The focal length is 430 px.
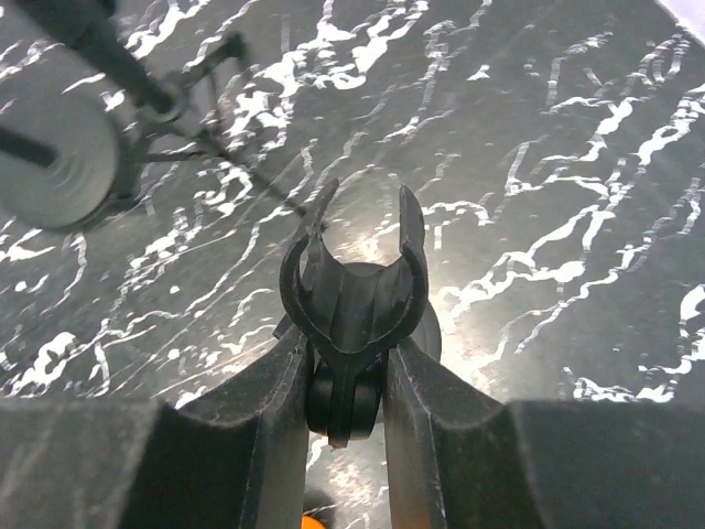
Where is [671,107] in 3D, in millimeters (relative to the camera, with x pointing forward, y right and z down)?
(312, 233, -118)

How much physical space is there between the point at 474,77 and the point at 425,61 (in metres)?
0.039

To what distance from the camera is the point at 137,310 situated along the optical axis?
0.331m

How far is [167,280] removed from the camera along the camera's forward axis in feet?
1.086

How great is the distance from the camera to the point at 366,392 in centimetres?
11.5

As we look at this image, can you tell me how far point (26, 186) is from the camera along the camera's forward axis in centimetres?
32.6

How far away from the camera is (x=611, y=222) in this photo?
311mm

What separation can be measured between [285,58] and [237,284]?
0.178 meters

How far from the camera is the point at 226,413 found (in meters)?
0.069

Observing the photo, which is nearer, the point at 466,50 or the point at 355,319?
the point at 355,319

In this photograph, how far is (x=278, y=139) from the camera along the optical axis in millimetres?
330

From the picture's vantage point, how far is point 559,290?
0.312m

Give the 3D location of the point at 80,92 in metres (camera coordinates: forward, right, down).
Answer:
(0.342, -0.218, -0.142)

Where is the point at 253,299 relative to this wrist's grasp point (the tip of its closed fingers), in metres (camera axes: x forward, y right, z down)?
(0.177, -0.073, 0.003)

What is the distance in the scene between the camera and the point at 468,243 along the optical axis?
31.7cm

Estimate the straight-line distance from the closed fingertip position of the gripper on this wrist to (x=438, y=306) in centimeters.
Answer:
18.0

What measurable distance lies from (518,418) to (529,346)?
301 millimetres

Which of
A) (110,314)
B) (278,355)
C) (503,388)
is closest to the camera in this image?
(278,355)

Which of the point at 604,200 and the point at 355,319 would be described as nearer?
the point at 355,319

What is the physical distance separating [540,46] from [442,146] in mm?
105

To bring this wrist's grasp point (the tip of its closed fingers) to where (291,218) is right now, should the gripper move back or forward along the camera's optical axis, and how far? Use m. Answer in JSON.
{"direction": "forward", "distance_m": 0.178}

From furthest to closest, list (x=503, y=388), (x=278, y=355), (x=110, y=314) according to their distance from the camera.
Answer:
1. (x=110, y=314)
2. (x=503, y=388)
3. (x=278, y=355)

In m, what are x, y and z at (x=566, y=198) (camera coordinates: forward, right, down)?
(0.314, 0.156, -0.051)

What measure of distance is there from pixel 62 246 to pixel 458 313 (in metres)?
0.312

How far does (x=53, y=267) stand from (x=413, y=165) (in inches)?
11.51

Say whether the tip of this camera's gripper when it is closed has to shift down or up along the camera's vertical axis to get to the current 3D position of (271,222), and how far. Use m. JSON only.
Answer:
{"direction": "up", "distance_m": 0.055}

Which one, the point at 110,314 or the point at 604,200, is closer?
the point at 604,200
